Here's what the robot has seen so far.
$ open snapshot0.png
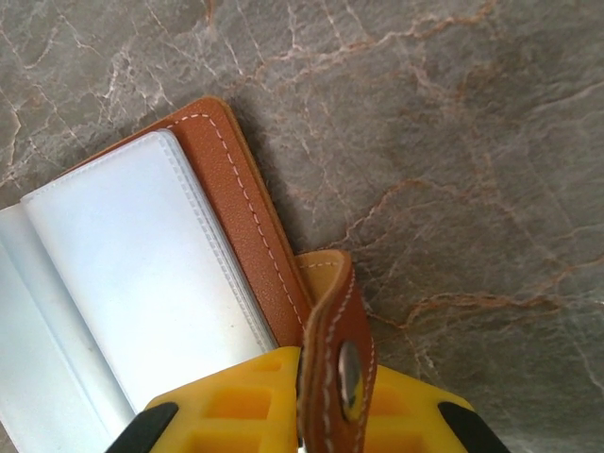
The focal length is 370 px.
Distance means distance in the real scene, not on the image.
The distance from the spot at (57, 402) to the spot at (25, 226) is 6 centimetres.
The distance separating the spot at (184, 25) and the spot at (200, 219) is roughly 4 centimetres.
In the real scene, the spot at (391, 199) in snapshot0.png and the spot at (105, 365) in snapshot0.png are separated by 10 centimetres, point to point.
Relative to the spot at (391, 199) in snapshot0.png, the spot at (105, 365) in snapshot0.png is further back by 4 centimetres.
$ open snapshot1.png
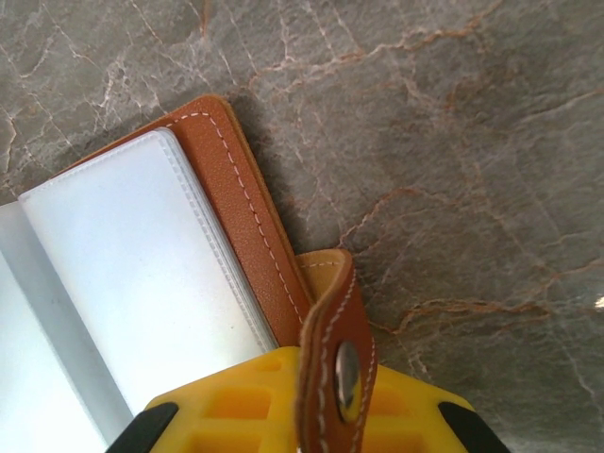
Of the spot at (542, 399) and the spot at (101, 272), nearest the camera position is the spot at (542, 399).
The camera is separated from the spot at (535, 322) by 7 centimetres.
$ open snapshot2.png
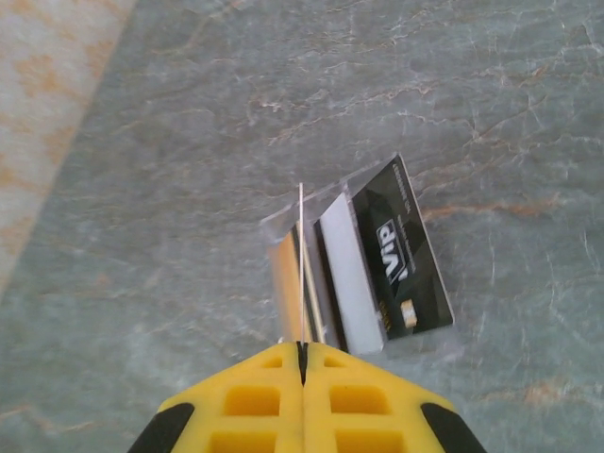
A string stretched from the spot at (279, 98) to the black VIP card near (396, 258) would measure 20 centimetres.
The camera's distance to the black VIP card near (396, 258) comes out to 19 centimetres.
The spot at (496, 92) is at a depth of 24 centimetres.
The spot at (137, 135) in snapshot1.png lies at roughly 8 centimetres from the camera.
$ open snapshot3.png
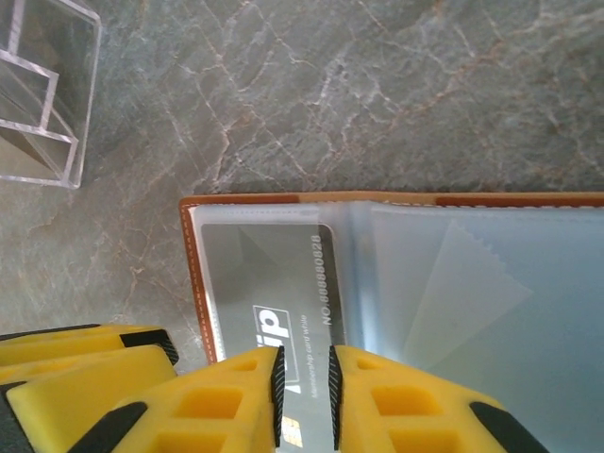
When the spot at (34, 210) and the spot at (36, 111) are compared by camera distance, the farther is the spot at (34, 210).
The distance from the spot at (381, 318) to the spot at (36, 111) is 17 centimetres.
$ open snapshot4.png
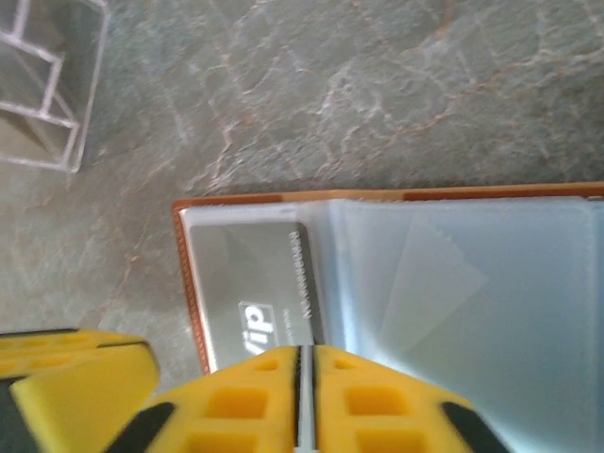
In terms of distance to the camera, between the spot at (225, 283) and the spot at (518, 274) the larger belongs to the spot at (225, 283).
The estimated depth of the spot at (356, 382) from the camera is 7 centimetres.
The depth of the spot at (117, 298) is 22 centimetres.
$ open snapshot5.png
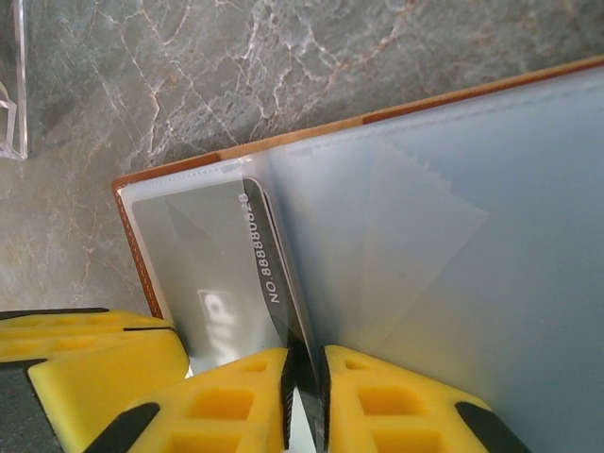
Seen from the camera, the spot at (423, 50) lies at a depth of 6 centimetres.
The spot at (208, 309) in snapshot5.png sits 11 centimetres from the camera.
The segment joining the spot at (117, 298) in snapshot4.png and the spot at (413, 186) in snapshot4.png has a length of 19 centimetres.
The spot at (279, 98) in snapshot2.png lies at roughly 32 centimetres from the camera.
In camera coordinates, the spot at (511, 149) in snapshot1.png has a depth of 7 centimetres.
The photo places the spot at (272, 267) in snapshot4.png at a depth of 11 centimetres.
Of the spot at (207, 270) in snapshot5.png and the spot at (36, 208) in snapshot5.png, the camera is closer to the spot at (207, 270) in snapshot5.png.
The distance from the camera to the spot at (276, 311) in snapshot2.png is 27 centimetres.
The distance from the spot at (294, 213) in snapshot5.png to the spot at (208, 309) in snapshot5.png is 4 centimetres.
